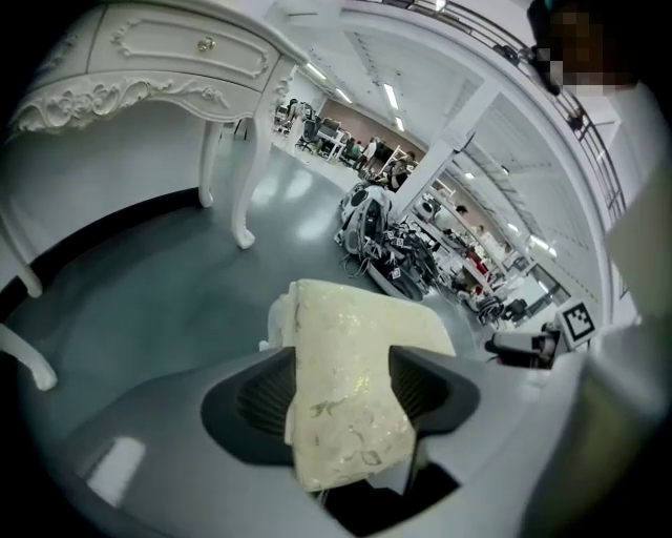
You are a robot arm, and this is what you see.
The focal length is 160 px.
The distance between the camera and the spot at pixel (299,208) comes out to 1.19m.
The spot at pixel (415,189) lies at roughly 1.71m from the camera.
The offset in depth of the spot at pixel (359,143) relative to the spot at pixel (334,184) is 3.12m.
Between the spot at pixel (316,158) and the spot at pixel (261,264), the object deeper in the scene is the spot at pixel (316,158).
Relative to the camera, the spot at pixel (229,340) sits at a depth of 0.42m.
